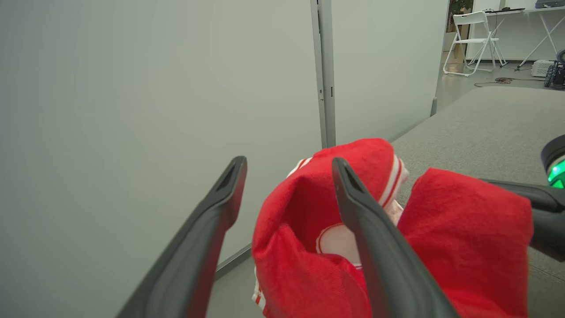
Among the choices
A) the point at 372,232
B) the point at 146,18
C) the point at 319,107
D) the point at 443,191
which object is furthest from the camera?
the point at 319,107

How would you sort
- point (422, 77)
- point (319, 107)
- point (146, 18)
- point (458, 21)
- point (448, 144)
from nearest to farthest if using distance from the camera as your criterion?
1. point (146, 18)
2. point (448, 144)
3. point (319, 107)
4. point (422, 77)
5. point (458, 21)

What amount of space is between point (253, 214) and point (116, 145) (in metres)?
0.422

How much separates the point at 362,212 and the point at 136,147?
502 mm

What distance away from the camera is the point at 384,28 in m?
0.849

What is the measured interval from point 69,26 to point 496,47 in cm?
452.4

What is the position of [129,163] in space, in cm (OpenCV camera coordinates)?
(-32.7, 2.5, 44.3)

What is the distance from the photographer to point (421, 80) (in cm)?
115.9

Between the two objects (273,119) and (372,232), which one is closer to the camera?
(372,232)

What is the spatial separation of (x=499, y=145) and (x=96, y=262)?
3.242ft

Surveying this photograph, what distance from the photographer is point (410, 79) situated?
42.39 inches

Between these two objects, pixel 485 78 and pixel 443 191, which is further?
pixel 485 78

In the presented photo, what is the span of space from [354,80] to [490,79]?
292.0 cm

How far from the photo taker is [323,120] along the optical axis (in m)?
0.786

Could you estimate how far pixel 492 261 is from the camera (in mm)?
113

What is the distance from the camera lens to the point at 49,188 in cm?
36.9

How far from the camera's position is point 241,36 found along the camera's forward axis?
1.706 feet

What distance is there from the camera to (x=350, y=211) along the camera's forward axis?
80 millimetres

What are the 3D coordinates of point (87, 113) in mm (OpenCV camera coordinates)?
(-361, -69, 378)

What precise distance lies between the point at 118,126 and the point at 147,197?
171 mm

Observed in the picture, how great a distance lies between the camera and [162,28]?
41.4cm

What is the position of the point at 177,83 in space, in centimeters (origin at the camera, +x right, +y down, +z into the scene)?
(-23.1, -14.7, 45.9)

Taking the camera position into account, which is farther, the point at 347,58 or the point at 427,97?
the point at 427,97
